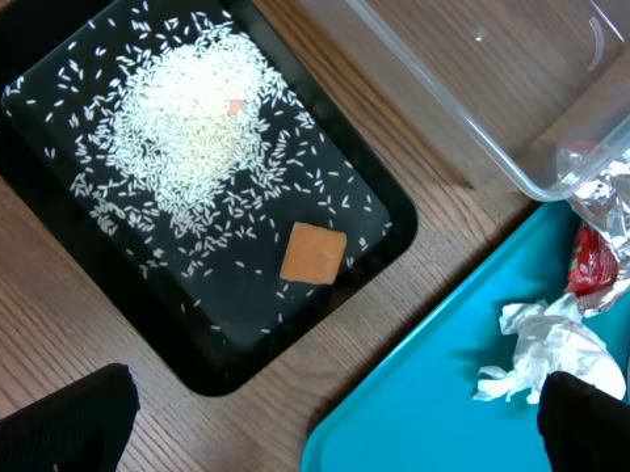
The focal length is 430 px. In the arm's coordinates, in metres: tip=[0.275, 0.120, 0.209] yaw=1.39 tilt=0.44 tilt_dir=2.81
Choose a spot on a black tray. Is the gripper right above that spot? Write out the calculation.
Black tray: at (215, 358)
Where the gripper would land: (316, 281)
Error right in the image ~ -0.071 m
Error up in the image ~ -0.059 m
Image right, in the arm's axes = (cos(yaw), sin(yaw)) = (cos(1.39), sin(1.39)) = (0.180, 0.984)
Image up, in the arm's axes = (-sin(yaw), cos(yaw)) = (-0.984, 0.180)
Move = error right * image right + error up * image up = -0.071 * (0.180, 0.984) + (-0.059) * (-0.984, 0.180) = (0.045, -0.080) m
Target = tip + move = (0.275, 0.120) + (0.045, -0.080) = (0.320, 0.040) m
Distance to move = sqrt(0.045**2 + (-0.080)**2) = 0.092 m
Lined up (within 0.02 m)? 0.092 >= 0.02, so no
